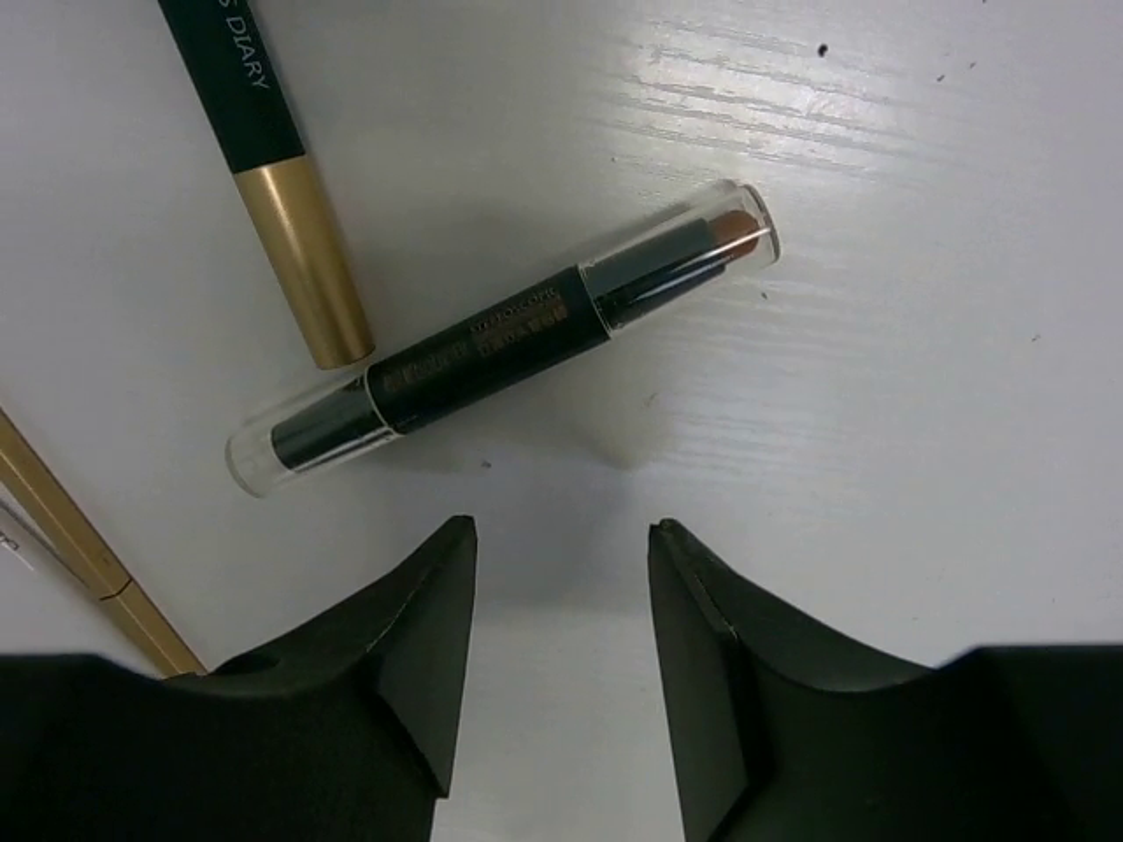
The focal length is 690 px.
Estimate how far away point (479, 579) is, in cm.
17.8
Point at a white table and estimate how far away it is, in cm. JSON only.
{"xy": [913, 351], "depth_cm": 15.4}
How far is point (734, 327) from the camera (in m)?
0.150
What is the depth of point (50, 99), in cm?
12.5
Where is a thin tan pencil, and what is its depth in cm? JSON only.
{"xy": [71, 544], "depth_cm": 16.5}
